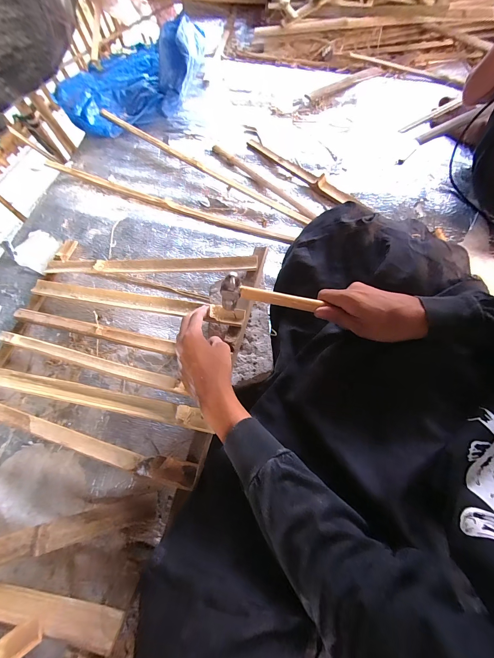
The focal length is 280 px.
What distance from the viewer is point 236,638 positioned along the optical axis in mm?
253

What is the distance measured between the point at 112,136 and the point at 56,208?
0.940ft

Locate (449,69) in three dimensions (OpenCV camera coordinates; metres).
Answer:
(0.709, -0.909, 0.960)

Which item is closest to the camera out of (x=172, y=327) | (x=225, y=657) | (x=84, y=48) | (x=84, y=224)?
(x=225, y=657)

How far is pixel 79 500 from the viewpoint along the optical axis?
476mm

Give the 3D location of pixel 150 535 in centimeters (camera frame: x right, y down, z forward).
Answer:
(-15.4, 33.3, 44.8)

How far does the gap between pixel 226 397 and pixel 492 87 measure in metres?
0.805

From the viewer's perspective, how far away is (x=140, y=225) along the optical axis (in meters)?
0.731

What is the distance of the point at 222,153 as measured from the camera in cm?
81.9

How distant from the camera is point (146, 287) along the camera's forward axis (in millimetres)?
659

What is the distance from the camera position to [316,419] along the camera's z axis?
0.395 m

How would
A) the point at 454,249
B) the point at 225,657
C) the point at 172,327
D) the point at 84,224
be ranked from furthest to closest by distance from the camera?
the point at 84,224 > the point at 172,327 > the point at 454,249 > the point at 225,657

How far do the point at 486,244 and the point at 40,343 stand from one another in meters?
1.011

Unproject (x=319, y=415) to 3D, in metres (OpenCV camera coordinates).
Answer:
(0.104, 0.124, 0.397)

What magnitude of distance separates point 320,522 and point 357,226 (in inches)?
17.34

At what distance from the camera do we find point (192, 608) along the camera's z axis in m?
0.284

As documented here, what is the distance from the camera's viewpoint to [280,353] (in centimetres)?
47.7

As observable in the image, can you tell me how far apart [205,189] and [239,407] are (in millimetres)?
646

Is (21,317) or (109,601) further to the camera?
(21,317)

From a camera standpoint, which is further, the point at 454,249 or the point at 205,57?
the point at 205,57

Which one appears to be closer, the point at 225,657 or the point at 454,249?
the point at 225,657

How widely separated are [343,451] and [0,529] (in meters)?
0.546

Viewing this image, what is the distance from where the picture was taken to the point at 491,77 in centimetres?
54.3
